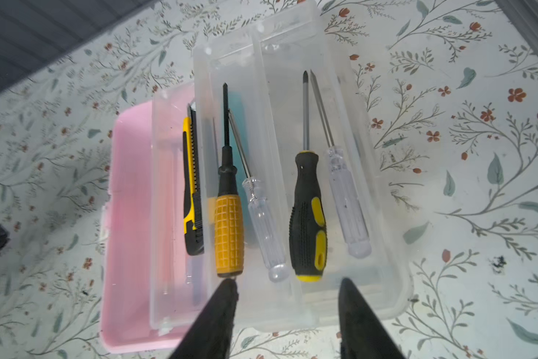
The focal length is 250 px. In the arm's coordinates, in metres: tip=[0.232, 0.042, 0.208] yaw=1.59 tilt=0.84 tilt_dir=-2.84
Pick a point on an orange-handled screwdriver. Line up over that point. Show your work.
Orange-handled screwdriver: pixel (227, 208)
Where the gripper would land: (316, 273)
Gap right in the picture ≈ -0.066 m
Gap up in the picture ≈ 0.040 m
Picture right, in the arm's axes = (cos(yaw), sin(yaw)) = (cos(1.59), sin(1.59)) = (-0.019, 1.000)
Picture up, in the arm's axes = (-sin(yaw), cos(yaw)) = (-1.000, -0.019)
Move = gap right × picture right + gap up × picture up = -0.066 × (-0.019, 1.000) + 0.040 × (-1.000, -0.019) = (-0.039, -0.067) m
Goal = tip + move = (0.232, 0.042) + (-0.039, -0.067) = (0.193, -0.025) m
Distance to move = √((-0.039)² + (-0.067)²) = 0.078 m
Lined up before the move (within 0.02 m)? 0.078 ≥ 0.02, so no
